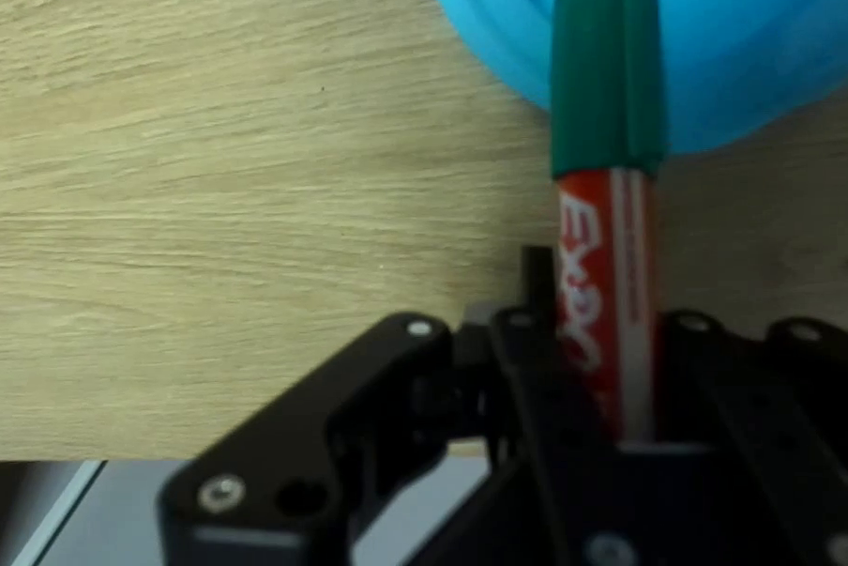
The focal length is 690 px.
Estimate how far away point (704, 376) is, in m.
0.105
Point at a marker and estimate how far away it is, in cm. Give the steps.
Position in the image: (607, 57)
Edge pixels: (557, 185), (654, 185)
Apparent size = 654 − 557 = 97 px
True size ≈ 1.8 cm
Distance from the camera = focal length × true size / apparent size = 690 × 1.8 / 97 = 12.8 cm
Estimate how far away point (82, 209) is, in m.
0.280
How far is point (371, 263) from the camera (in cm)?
27.1
